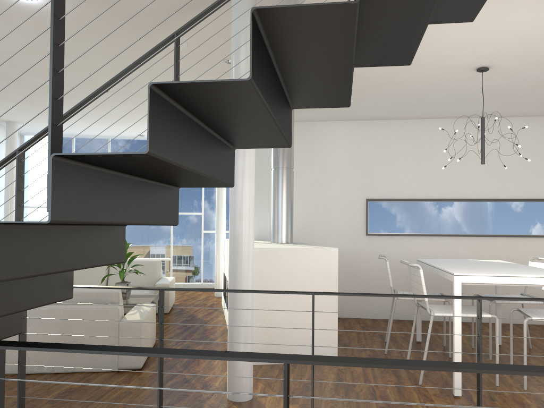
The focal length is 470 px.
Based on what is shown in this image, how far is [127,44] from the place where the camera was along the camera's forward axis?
144 inches

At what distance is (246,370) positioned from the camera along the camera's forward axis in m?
2.69

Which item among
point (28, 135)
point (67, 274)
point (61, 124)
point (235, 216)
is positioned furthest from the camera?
point (28, 135)

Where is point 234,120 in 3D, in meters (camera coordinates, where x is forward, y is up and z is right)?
(1.50, 0.30, -0.12)

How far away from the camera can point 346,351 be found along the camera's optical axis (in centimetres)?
379

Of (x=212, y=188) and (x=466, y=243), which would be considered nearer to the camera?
(x=466, y=243)

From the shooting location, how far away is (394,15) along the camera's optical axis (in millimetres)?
1483

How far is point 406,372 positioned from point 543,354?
1.34m

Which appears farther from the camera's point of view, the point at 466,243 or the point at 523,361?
the point at 466,243

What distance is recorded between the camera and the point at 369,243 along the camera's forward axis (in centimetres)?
521

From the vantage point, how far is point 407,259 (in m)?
5.15

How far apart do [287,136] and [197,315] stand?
3.82 meters

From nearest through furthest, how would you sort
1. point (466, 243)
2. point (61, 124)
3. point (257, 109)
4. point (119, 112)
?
1. point (61, 124)
2. point (257, 109)
3. point (466, 243)
4. point (119, 112)

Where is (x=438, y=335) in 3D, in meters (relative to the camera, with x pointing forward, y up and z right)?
(4.40, -1.11, 1.55)

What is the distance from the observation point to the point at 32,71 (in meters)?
4.32

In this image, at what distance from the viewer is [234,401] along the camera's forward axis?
2.68m

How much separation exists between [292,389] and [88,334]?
142 centimetres

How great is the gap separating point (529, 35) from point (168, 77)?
3014mm

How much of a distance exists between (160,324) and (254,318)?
135cm

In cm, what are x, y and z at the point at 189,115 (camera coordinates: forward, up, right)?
(141, 30, -25)

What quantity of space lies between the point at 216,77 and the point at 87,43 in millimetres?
1197

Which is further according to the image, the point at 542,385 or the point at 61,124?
the point at 542,385

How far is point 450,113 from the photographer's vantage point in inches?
194
